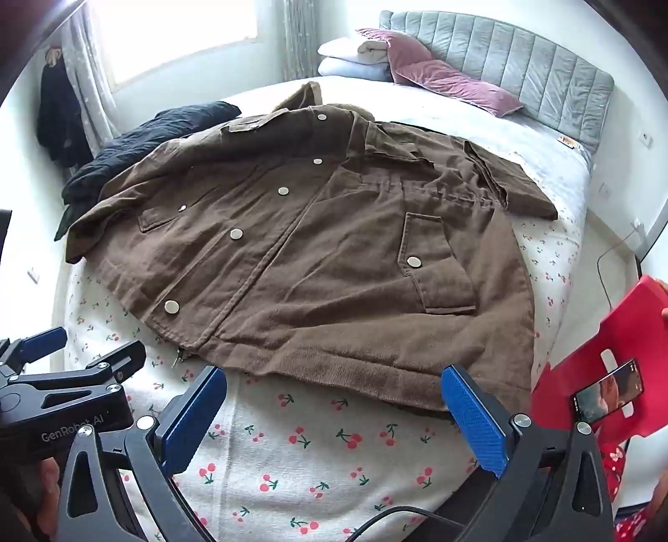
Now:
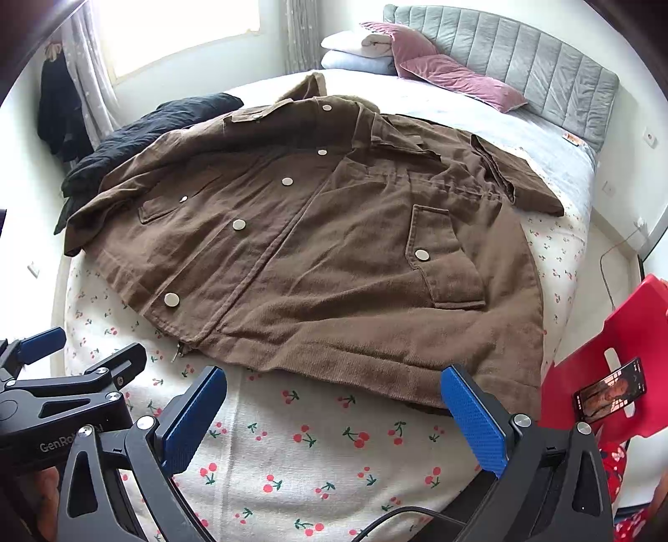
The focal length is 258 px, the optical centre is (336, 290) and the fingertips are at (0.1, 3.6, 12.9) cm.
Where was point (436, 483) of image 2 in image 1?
[428, 483]
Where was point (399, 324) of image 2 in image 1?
[390, 329]
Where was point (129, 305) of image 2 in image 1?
[130, 312]
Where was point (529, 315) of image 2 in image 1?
[519, 319]
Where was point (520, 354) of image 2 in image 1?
[509, 357]
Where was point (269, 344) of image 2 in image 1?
[265, 349]
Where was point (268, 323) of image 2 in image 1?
[264, 329]
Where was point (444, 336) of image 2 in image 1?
[433, 340]
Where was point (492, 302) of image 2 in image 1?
[483, 306]
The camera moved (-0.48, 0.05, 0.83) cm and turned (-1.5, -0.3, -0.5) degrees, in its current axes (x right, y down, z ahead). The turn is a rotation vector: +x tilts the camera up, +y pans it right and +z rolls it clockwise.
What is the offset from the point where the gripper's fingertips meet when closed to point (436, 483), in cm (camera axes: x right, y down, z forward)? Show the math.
Same point in image 1: (428, 483)
Lens distortion: too large to triangulate
Depth by eye ≈ 13.4 cm
Right of the camera ≈ 7.0 cm
Down from the camera ≈ 13.6 cm
From the fingertips = (right, down, depth) - fingertips = (7.0, 13.6, 13.4) - (0.1, 3.6, 12.9) = (6.9, 10.0, 0.5) cm
Is that point where the fingertips would close? no
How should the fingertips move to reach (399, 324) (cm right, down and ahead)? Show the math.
Same point in image 1: (390, 329)
Lens distortion: small
Corrected for the turn = (390, 329) rotated by (1.5, 0.3, 0.5) degrees = (391, 323)
Parallax in x = 391 - 399 = -8 px, too small to triangulate
Depth by eye ≈ 18.4 cm
Right of the camera = (x - centre x) * depth / focal length = (399 - 336) * 18.4 / 258 = 4.5 cm
Down from the camera = (y - centre y) * depth / focal length = (324 - 290) * 18.4 / 258 = 2.4 cm
From the fingertips = (right, down, depth) - fingertips = (4.5, 2.4, 18.4) - (0.1, 3.6, 12.9) = (4.4, -1.2, 5.5) cm
Is that point where the fingertips would close? no
